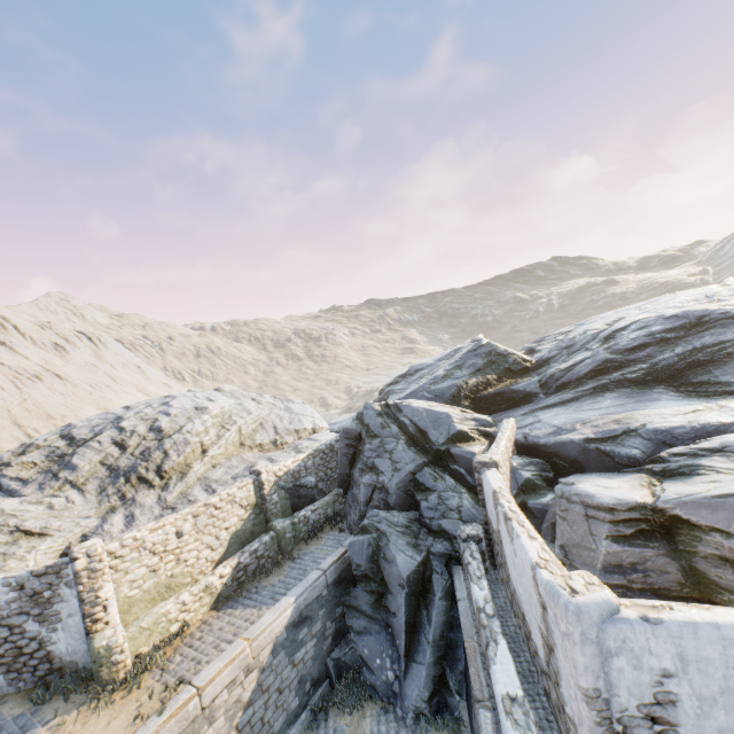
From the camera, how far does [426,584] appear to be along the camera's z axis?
37.6ft

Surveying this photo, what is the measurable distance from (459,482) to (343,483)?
6203 mm

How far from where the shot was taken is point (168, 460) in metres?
17.5

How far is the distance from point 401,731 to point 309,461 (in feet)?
31.7

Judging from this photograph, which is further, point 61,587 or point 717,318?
point 717,318

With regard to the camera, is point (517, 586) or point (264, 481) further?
point (264, 481)

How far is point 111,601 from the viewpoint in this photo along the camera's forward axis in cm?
978

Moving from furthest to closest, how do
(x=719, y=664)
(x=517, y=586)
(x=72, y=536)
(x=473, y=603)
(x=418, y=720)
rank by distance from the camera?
1. (x=72, y=536)
2. (x=418, y=720)
3. (x=473, y=603)
4. (x=517, y=586)
5. (x=719, y=664)

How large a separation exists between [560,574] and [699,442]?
841cm

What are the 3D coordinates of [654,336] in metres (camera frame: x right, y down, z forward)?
(12.92, -1.37, 16.50)

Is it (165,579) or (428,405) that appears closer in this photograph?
(165,579)

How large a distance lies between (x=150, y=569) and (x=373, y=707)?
7691 mm

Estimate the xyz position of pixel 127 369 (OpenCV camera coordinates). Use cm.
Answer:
(-4561, 55, 7000)

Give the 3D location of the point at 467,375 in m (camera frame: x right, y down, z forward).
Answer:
(5.40, 0.46, 19.73)

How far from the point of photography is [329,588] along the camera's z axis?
40.3ft

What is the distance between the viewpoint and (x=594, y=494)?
373 inches

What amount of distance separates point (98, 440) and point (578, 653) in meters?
21.5

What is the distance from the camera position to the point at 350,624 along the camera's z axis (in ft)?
39.3

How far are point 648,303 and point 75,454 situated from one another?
31.3 metres

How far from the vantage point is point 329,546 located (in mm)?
13930

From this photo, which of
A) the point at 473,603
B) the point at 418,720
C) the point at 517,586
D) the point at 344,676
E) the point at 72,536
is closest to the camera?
the point at 517,586

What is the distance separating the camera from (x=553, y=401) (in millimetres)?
16969

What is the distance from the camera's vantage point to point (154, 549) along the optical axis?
1103 cm
